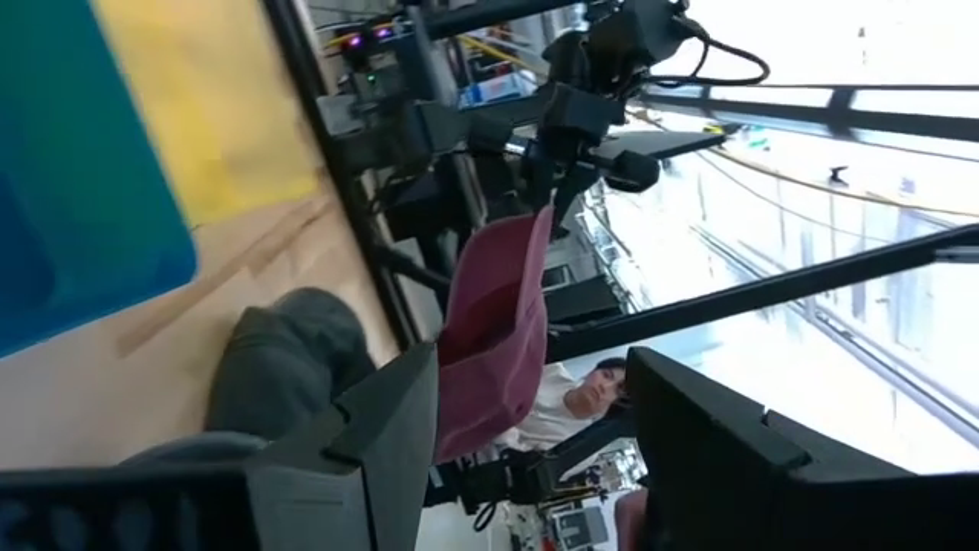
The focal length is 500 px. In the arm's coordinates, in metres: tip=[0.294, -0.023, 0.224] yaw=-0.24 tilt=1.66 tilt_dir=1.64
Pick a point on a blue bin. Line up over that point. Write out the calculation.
Blue bin: pixel (97, 244)
Spot straight below the gripper: left of the image
Offset right in the image ≈ -0.087 m, ignoring height (the point only appears right of the landing spot because of the viewpoint)
Offset up in the image ≈ 0.127 m
Image right, in the arm's axes = (cos(yaw), sin(yaw)) = (cos(-0.24), sin(-0.24)) = (0.971, -0.238)
Image up, in the arm's axes = (-sin(yaw), cos(yaw)) = (0.238, 0.971)
Move = offset right × image right + offset up × image up = -0.087 × (0.971, -0.238) + 0.127 × (0.238, 0.971) = (-0.054, 0.144) m
Target = tip + move = (0.294, -0.023) + (-0.054, 0.144) = (0.240, 0.121) m
Length of the move = √((-0.054)² + 0.144²) = 0.154 m
Lined up before moving (within 0.02 m)? 0.154 ≥ 0.02, so no
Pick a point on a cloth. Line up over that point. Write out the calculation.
Cloth: pixel (297, 358)
Spot straight below the gripper: left of the image
Offset right in the image ≈ -0.001 m
Offset up in the image ≈ 0.215 m
Image right, in the arm's axes = (cos(yaw), sin(yaw)) = (cos(-0.24), sin(-0.24)) = (0.971, -0.238)
Image up, in the arm's axes = (-sin(yaw), cos(yaw)) = (0.238, 0.971)
Move = offset right × image right + offset up × image up = -0.001 × (0.971, -0.238) + 0.215 × (0.238, 0.971) = (0.050, 0.209) m
Target = tip + move = (0.294, -0.023) + (0.050, 0.209) = (0.344, 0.186) m
Length of the move = √(0.050² + 0.209²) = 0.215 m
Lined up before moving (within 0.02 m)? 0.215 ≥ 0.02, so no
